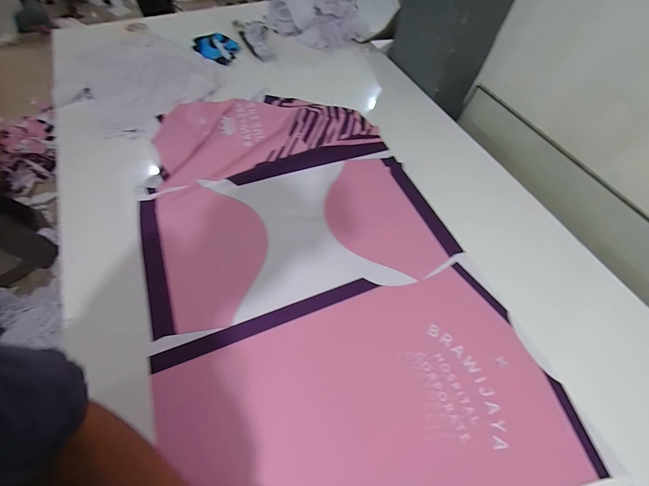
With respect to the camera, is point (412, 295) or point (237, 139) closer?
point (412, 295)

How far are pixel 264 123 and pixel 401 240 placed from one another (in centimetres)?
57.7

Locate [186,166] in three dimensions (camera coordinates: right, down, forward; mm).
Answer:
(-401, -222, 850)

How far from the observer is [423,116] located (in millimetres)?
1195

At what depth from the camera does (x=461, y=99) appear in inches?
42.98

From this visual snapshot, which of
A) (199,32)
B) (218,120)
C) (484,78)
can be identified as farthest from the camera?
(199,32)

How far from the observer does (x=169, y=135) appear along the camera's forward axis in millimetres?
899

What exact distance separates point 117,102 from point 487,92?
50.36 inches

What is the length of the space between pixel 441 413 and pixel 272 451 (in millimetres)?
329

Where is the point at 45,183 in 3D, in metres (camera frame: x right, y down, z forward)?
(-1.767, -0.378, 1.849)

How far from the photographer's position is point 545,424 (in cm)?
55.5

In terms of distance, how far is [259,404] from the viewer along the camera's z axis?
0.58m

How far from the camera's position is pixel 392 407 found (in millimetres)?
585

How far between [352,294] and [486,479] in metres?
0.40

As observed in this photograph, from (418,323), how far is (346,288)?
17.6 cm

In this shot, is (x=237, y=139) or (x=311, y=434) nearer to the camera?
(x=311, y=434)

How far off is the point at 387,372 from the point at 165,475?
1.347 feet

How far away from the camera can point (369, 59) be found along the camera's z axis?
1146mm

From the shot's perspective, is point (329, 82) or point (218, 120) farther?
point (329, 82)

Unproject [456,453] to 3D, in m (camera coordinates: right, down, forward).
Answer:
(0.240, 0.384, 0.532)

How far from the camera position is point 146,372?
0.57 metres

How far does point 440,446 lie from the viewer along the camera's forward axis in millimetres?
540

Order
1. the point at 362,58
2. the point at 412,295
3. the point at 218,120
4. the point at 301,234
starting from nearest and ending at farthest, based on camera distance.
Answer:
1. the point at 412,295
2. the point at 301,234
3. the point at 218,120
4. the point at 362,58
